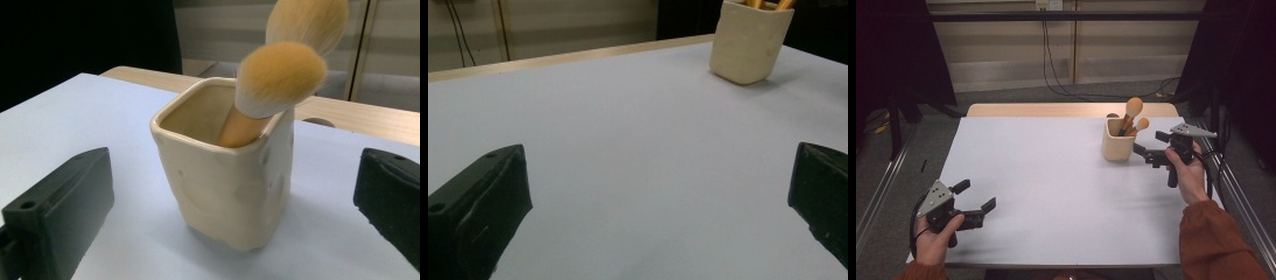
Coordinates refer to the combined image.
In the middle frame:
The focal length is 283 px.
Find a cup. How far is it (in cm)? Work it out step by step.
Position in the image: (748, 39)
Edges: (737, 84), (757, 10)
Size in pixels = √((757 - 737)² + (84 - 10)²) = 77 px
True size ≈ 10.4 cm
Depth = focal length · true size / size in pixels = 283 · 10.4 / 77 = 38.2 cm
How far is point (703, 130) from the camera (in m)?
0.32
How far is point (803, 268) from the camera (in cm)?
18.7
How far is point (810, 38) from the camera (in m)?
0.94
